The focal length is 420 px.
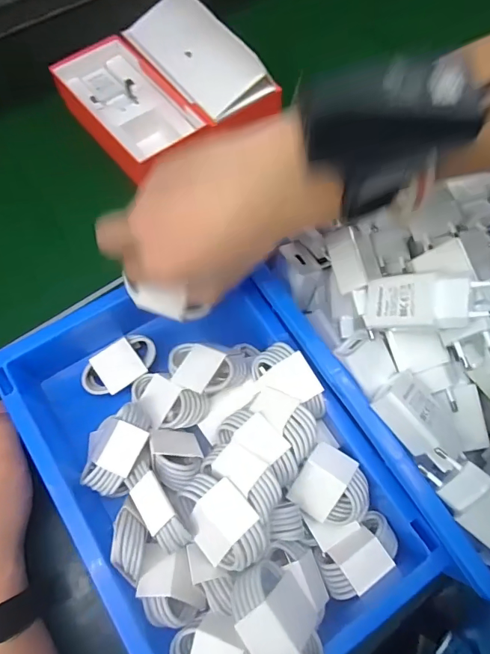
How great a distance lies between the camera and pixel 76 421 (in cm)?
36.0

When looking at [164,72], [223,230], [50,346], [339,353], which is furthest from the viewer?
[164,72]

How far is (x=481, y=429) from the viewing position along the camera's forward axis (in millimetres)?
291

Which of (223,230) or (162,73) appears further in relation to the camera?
(162,73)

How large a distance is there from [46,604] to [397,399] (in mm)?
304

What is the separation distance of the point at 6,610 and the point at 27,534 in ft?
0.165

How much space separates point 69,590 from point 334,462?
23.5 centimetres

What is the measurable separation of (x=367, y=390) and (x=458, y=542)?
111mm

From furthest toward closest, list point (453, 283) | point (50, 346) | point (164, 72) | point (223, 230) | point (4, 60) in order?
1. point (4, 60)
2. point (164, 72)
3. point (50, 346)
4. point (453, 283)
5. point (223, 230)

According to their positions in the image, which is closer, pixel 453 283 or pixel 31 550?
pixel 453 283

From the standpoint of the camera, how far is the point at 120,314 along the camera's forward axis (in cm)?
38.8

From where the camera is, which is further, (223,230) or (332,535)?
(332,535)

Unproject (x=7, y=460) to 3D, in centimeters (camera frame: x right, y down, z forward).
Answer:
(-17.8, 10.3, 31.9)

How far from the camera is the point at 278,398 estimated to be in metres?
0.306

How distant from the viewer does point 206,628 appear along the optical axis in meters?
0.265

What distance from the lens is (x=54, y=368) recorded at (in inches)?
14.22

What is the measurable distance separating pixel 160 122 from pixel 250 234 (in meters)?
0.330

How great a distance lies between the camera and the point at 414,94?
0.518ft

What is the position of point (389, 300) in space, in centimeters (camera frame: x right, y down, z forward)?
(9.7, -1.6, 27.7)

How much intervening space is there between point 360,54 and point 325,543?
660mm

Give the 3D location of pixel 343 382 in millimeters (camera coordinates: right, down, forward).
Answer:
(71, 41, 296)

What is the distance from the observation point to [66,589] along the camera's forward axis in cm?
32.8

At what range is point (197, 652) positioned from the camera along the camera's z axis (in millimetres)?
262
